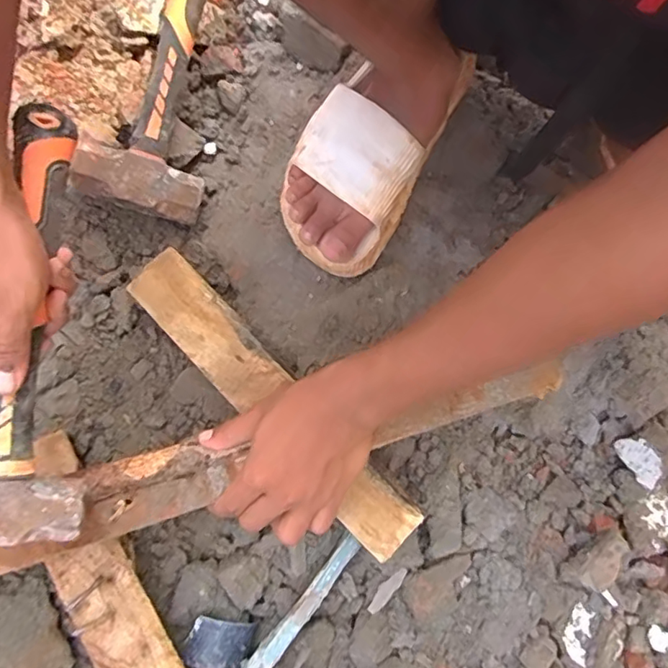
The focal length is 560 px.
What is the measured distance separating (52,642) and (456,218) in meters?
0.54

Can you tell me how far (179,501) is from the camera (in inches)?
16.82

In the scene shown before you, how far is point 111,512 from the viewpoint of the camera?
1.385ft

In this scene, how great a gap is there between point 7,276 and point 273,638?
1.136 feet

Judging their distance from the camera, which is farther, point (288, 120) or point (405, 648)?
point (288, 120)

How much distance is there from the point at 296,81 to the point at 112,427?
39.9 centimetres

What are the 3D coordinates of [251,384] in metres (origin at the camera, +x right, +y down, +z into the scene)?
(-0.071, 0.043, 0.483)

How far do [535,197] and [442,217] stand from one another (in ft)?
0.37

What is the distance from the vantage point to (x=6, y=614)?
45.9cm

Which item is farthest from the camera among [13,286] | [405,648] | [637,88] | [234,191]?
[234,191]

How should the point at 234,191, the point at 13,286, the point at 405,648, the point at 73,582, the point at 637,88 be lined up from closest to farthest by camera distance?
the point at 13,286
the point at 637,88
the point at 73,582
the point at 405,648
the point at 234,191

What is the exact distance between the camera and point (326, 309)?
0.54 meters

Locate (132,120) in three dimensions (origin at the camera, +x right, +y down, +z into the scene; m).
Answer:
(-0.189, -0.200, 0.532)

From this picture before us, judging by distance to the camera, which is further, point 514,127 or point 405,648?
point 514,127

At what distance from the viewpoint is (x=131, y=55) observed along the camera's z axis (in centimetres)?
56.3

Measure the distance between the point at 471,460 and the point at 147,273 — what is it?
0.34m

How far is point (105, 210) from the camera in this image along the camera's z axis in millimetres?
539

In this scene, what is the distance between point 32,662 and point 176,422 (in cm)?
22.2

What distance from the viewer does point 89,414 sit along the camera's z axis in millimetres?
528

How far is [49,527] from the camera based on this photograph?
341mm

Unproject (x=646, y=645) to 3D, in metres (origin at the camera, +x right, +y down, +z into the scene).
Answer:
(0.289, 0.288, 0.502)

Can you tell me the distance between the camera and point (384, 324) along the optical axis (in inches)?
21.34

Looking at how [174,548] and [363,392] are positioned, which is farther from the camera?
[174,548]
